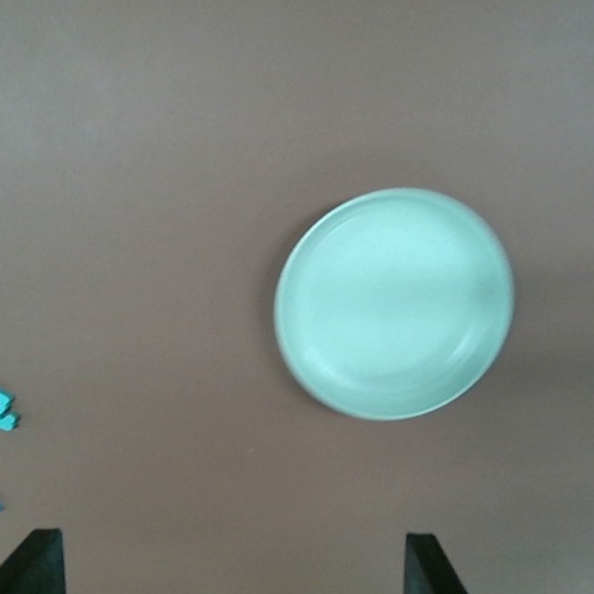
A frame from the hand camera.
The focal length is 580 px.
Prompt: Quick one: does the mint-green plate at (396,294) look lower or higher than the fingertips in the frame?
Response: The mint-green plate at (396,294) is higher in the frame.

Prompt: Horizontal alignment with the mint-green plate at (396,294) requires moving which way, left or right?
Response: Going by the photo, right.

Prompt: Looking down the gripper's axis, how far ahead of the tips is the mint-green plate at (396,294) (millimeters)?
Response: Roughly 349 millimeters.

